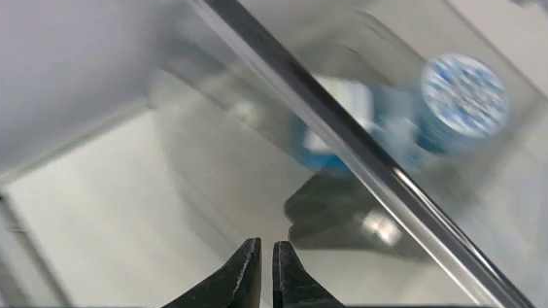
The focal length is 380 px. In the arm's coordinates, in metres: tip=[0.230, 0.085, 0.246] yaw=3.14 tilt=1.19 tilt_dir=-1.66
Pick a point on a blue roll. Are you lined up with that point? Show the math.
Blue roll: at (463, 95)
Spot straight below the gripper: (225, 292)
Offset right in the picture ≈ 0.138 m
Offset up in the picture ≈ 0.115 m
Picture right, in the arm's axes = (cos(yaw), sin(yaw)) = (cos(3.14), sin(3.14)) = (-1.000, 0.002)
Picture up, in the arm's axes = (-sin(yaw), cos(yaw)) = (-0.002, -1.000)
Move = offset right * picture right + offset up * picture up = 0.138 * (-1.000, 0.002) + 0.115 * (-0.002, -1.000) = (-0.138, -0.115) m
Goal = tip + move = (0.230, 0.085) + (-0.138, -0.115) = (0.092, -0.030) m
Length of the move = sqrt((-0.138)^2 + (-0.115)^2) = 0.180 m
Lined up (within 0.02 m)? 0.180 >= 0.02, so no
